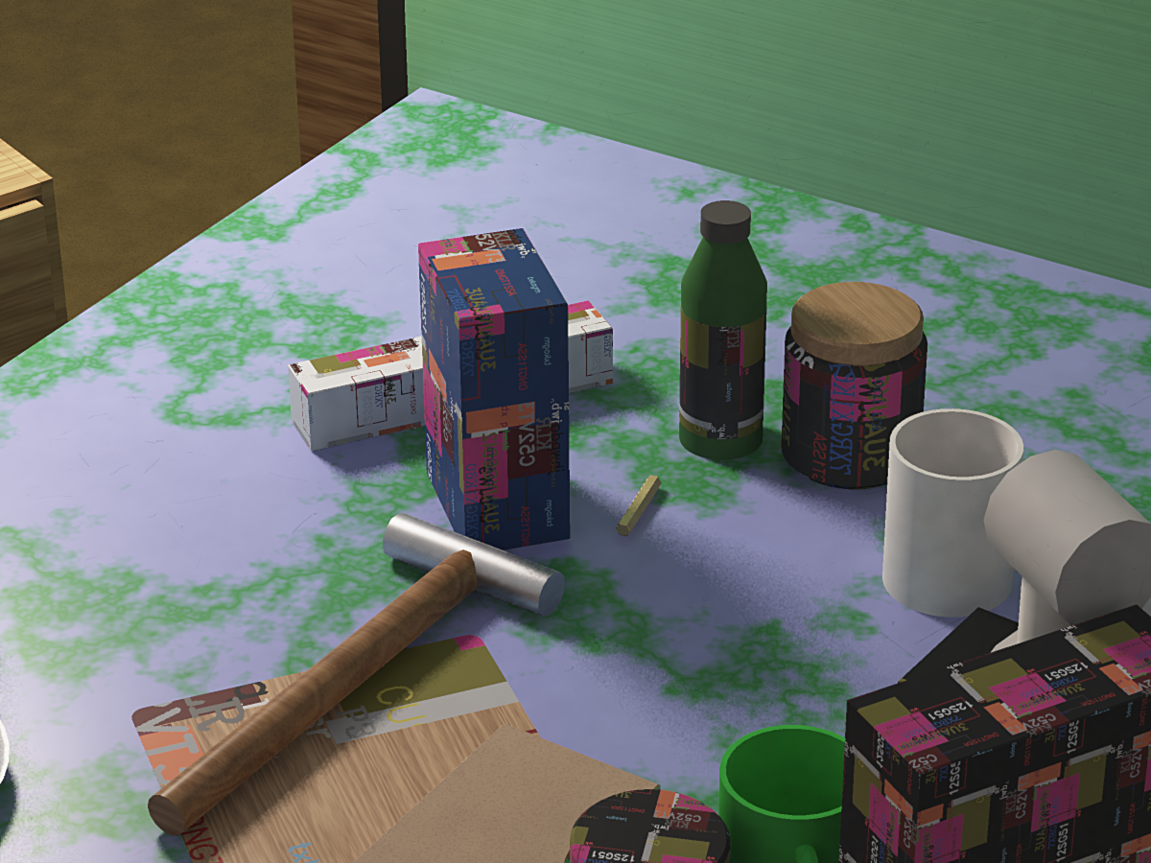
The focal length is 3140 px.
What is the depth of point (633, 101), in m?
2.27
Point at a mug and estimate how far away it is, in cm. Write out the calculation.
Position in the image: (946, 511)
Opposite edges: (946, 616), (958, 410)
Apparent span = sqrt((958 - 946)**2 + (616 - 410)**2) = 206 px
Physical span ~ 11.8 cm
Distance from the camera = focal length * physical span / apparent span = 3140 * 11.8 / 206 = 179.9 cm
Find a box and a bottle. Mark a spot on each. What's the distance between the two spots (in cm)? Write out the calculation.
Box: at (496, 388), depth ~ 178.6 cm
Bottle: at (722, 338), depth ~ 188.3 cm
Offset in the image plane ~ 13.7 cm
Depth offset = 188.3 - 178.6 = 9.7 cm
Straight-line distance = sqrt(offset in the image plane**2 + depth offset**2) = sqrt(13.7**2 + 9.7**2) = 16.8 cm
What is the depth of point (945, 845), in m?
1.33
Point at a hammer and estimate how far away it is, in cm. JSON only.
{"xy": [359, 657], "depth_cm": 172.0}
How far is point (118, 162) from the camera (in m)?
4.08
